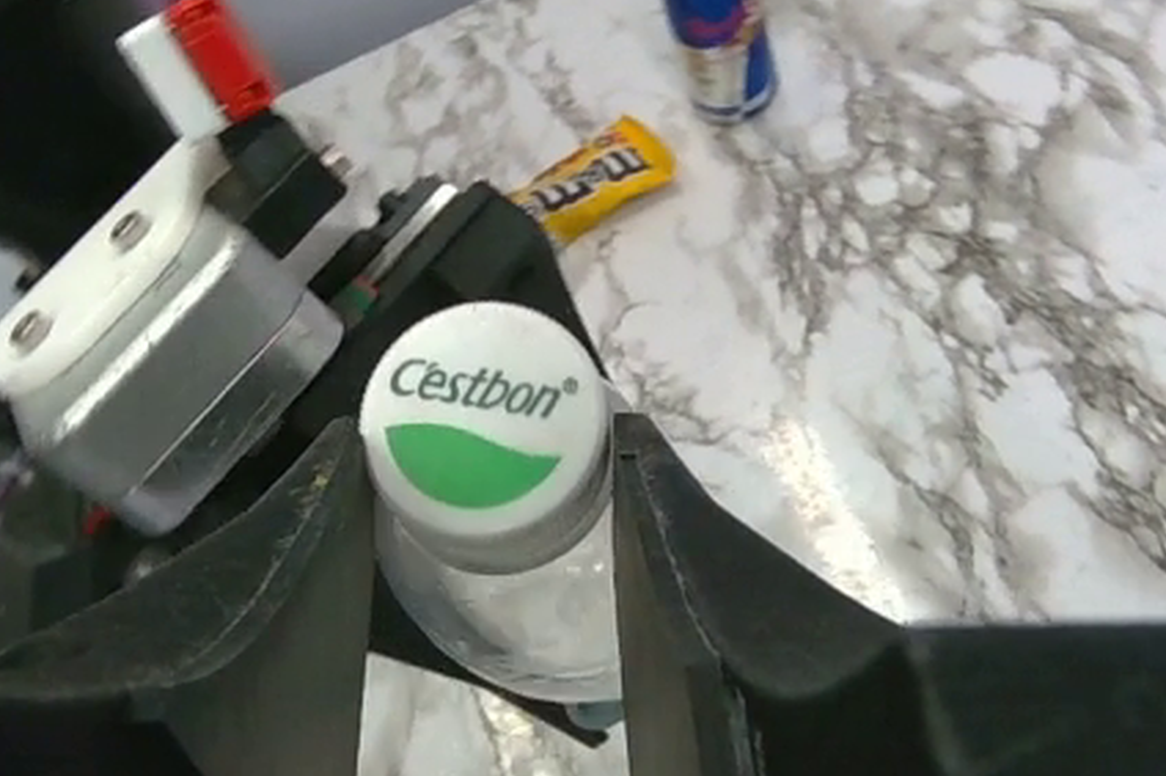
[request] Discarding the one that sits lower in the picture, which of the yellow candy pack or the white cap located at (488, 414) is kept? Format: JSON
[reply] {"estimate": "the yellow candy pack"}
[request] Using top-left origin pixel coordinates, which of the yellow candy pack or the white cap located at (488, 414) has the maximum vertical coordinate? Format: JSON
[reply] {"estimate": "the white cap"}
